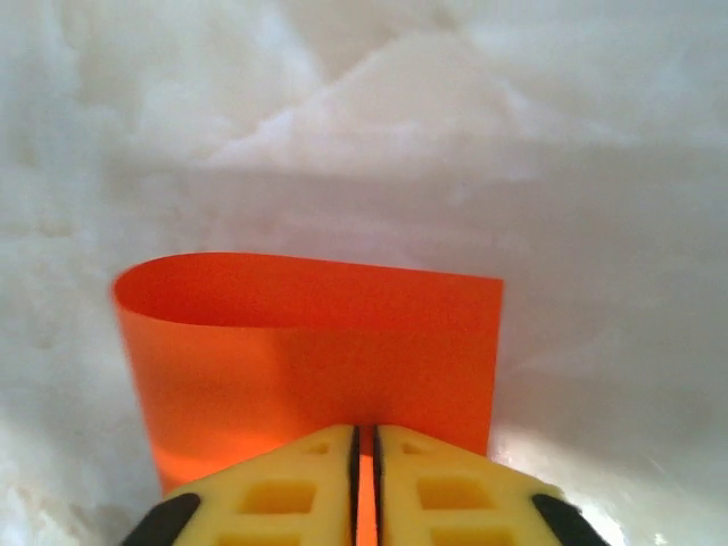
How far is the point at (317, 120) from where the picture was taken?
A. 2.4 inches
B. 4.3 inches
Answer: B
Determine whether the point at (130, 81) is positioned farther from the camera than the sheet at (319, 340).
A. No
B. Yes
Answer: B
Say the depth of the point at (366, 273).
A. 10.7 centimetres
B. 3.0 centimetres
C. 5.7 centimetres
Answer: A
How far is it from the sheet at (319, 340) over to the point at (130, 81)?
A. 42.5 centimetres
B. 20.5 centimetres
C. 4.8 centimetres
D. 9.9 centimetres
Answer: D
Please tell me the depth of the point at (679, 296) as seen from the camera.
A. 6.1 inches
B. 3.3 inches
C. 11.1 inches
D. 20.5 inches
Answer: B
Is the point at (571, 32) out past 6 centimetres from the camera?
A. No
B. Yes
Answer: B
